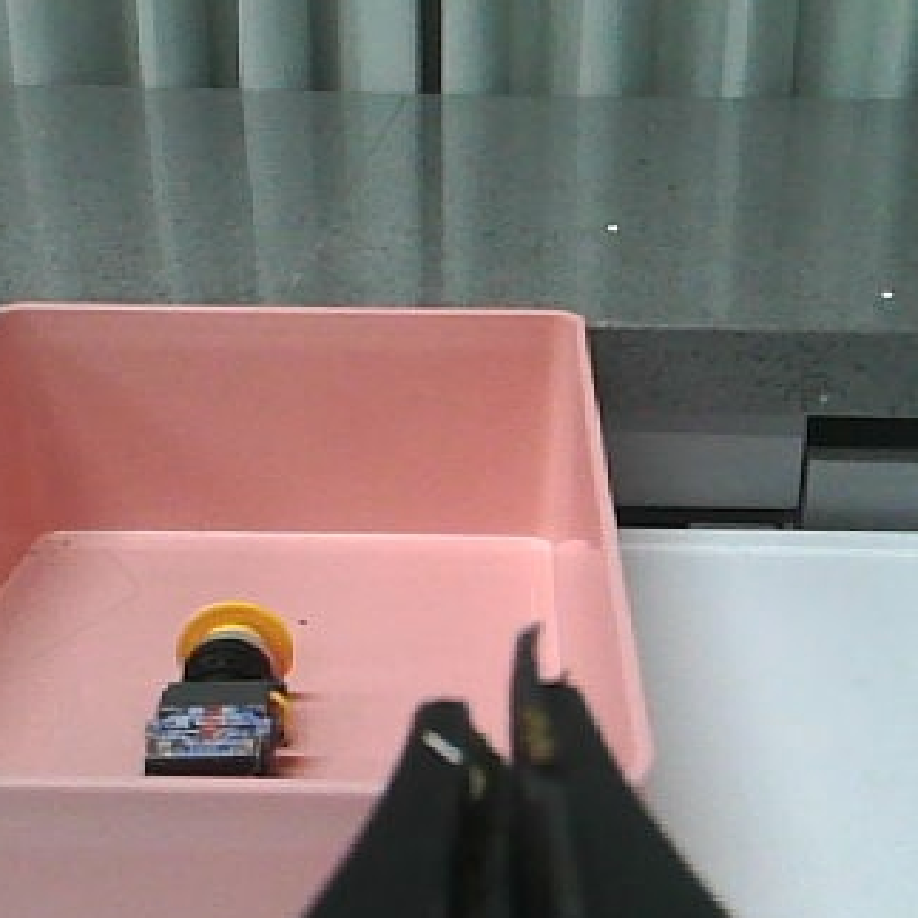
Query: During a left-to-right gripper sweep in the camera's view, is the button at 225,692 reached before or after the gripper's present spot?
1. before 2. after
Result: 1
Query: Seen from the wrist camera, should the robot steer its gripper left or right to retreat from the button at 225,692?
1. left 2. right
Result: 2
